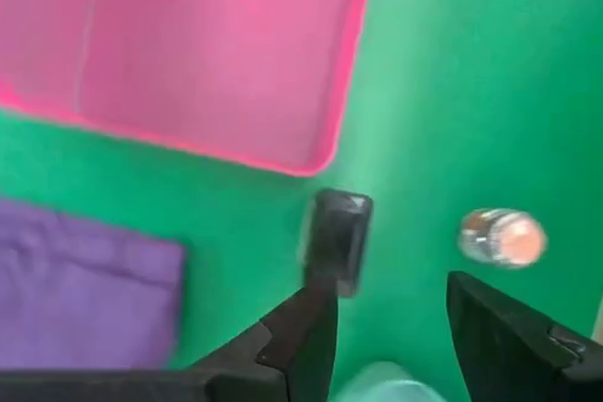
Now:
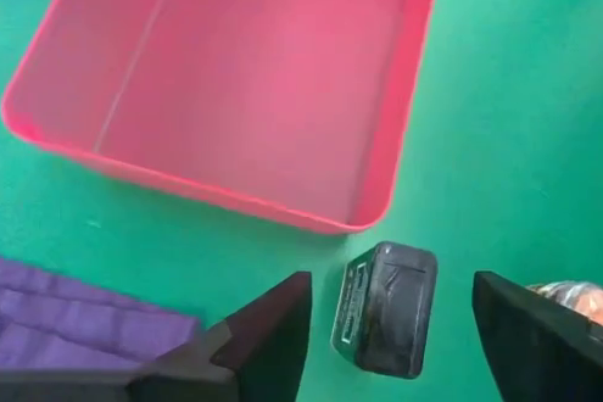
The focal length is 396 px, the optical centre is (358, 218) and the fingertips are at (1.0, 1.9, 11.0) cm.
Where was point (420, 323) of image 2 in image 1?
[355, 254]
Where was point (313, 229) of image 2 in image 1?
[275, 171]
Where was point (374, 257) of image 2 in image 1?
[322, 203]
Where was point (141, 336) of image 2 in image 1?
[143, 262]
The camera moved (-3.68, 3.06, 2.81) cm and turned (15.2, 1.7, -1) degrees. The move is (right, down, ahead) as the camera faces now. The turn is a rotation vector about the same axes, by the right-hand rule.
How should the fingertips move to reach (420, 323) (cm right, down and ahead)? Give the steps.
Match in image 1: (355, 254)
Lens distortion: small
Without the rotation = (355, 254) rotated by (-15.2, -1.7, 1) degrees = (341, 365)
Disparity in x = 341 - 420 = -79 px
Pixels from centre = 341 - 358 = -17 px
Depth = (focal length * move right - pixels from centre * move ahead) / disparity = (396 * (-3.68) - (-17) * 2.81) / (-79) = (-1457.28 - (-47.77)) / (-79) = -1409.51 / (-79) = 17.8 cm
Right of the camera = (x - centre x) * depth / focal length = (420 - 358) * 17.8 / 396 = 2.8 cm
Down from the camera = (y - centre y) * depth / focal length = (323 - 218) * 17.8 / 396 = 4.7 cm
From the fingertips = (right, down, depth) - fingertips = (2.8, 4.7, 17.8) - (1.0, 1.9, 11.0) = (1.8, 2.8, 6.8) cm
Would the fingertips close on that exact spot? no
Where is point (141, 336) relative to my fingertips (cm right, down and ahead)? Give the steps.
Match in image 1: (143, 262)
Lens distortion: small
Without the rotation = (143, 262) rotated by (-15.2, -1.7, 1) degrees = (110, 372)
Disparity in y = 372 - 336 = 36 px
Pixels from centre = 372 - 218 = 154 px
Depth = (focal length * move down - pixels from centre * move ahead) / disparity = (396 * 3.06 - 154 * 2.81) / 36 = (1211.76 - 432.74) / 36 = 779.02 / 36 = 21.6 cm
Right of the camera = (x - centre x) * depth / focal length = (141 - 358) * 21.6 / 396 = -11.8 cm
Down from the camera = (y - centre y) * depth / focal length = (336 - 218) * 21.6 / 396 = 6.4 cm
From the fingertips = (right, down, depth) - fingertips = (-11.8, 6.4, 21.6) - (1.0, 1.9, 11.0) = (-12.8, 4.5, 10.6) cm
Would the fingertips close on that exact spot? no
